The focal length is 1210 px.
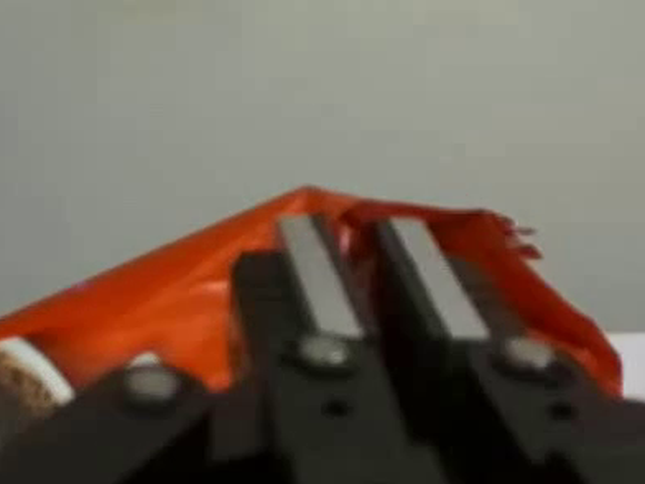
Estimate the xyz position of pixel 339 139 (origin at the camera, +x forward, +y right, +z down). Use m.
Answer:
(0.534, 0.007, -0.045)

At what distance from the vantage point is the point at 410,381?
15.2 centimetres

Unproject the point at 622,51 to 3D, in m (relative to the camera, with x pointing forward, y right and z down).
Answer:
(0.520, 0.121, -0.079)

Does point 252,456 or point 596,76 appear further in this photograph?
point 596,76

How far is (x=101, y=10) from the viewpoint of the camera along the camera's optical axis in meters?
0.59

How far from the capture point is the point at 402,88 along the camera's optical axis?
0.54m

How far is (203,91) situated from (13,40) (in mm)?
113

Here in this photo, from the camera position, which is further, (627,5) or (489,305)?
(627,5)

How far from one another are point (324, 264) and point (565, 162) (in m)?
0.36

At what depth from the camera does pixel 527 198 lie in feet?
1.66

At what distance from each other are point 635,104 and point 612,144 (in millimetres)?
19

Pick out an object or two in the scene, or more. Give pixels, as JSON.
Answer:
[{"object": "bag", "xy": [140, 303]}]

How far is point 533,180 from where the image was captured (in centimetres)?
50.7

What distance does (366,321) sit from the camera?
5.64 inches

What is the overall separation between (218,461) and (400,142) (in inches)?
16.24

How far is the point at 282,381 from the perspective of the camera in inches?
4.93

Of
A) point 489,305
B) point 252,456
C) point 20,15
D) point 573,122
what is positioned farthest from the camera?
point 20,15

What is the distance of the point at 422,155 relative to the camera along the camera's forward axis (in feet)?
1.72
